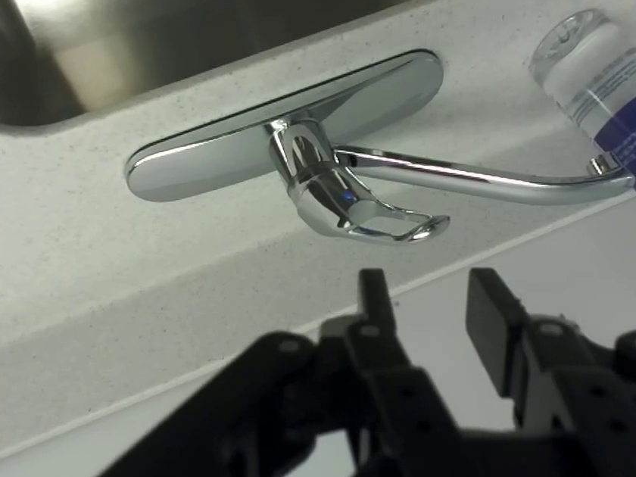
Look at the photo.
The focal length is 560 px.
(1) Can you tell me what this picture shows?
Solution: It shows a shiny chrome faucet on a speckled light countertop beside a metal sink, with a dark gripper at the bottom of the view.
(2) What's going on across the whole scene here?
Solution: A wrist or hand-held camera looks at a sink area, where a chrome faucet with a loop-shaped handle is mounted on a pale, speckled counter. Part of a metal basin shows at the upper left, and a clear bottle with a blue and white label is at the right edge. The black fingers of a gripper reach in from the bottom.
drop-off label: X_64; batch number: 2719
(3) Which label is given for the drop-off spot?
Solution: The drop-off label is X_64.
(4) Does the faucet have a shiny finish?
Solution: Yes, it's shiny chrome.
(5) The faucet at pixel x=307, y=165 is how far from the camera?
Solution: 391 millimeters
